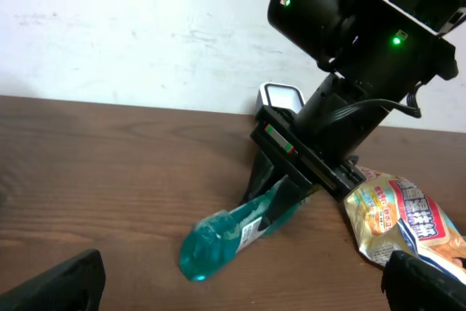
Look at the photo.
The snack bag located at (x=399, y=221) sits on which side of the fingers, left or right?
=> right
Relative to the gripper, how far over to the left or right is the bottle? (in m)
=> left by 0.015m
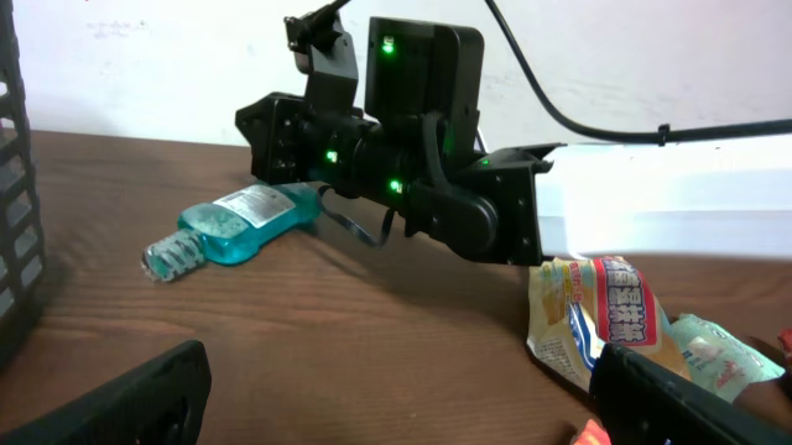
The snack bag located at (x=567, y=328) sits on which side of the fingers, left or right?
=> right
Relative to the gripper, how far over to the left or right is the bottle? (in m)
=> left by 0.150m
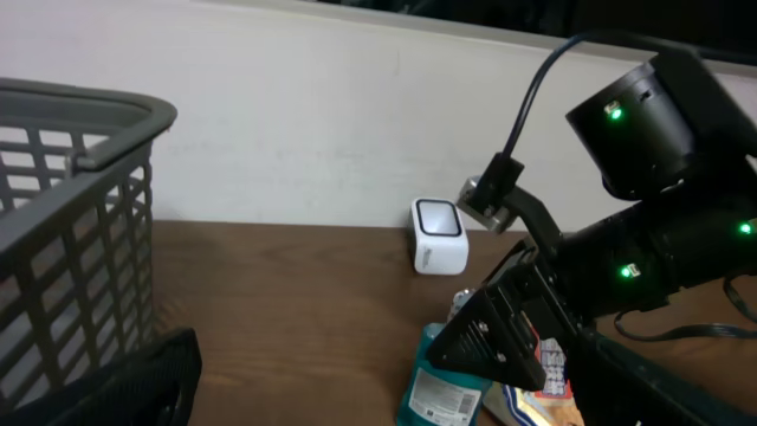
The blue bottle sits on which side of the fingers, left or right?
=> right
